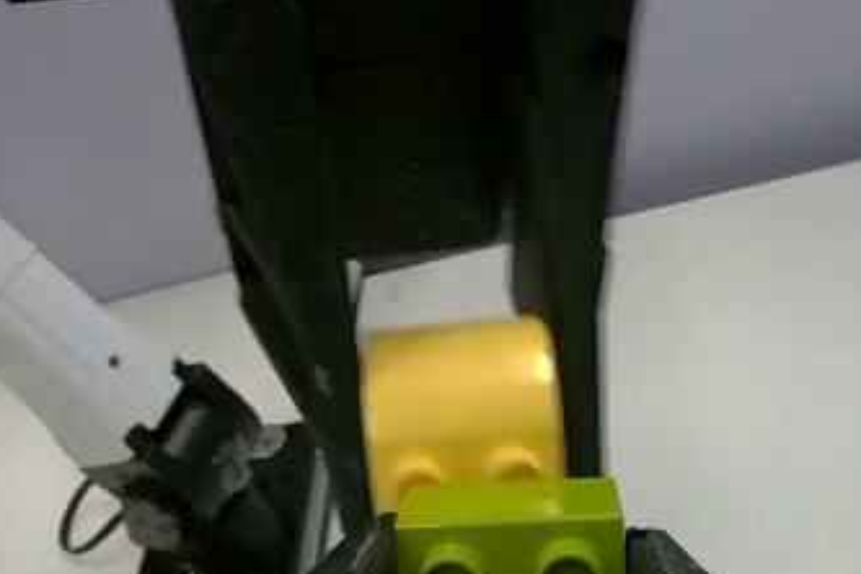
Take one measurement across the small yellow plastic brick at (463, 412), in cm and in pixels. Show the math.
Physical span ≈ 3.3 cm
Endpoints: (366, 424), (558, 401)
Apparent span = sqrt((558 - 366)^2 + (424 - 401)^2) = 193 px
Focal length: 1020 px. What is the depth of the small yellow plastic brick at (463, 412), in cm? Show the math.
Depth = focal length * physical span / apparent span = 1020 * 3.3 / 193 = 17.4 cm
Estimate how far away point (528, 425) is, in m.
0.17
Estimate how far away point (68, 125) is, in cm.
75.3
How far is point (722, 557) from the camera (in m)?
0.55
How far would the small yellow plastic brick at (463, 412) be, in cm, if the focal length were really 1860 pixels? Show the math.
Depth = focal length * physical span / apparent span = 1860 * 3.3 / 193 = 31.8 cm
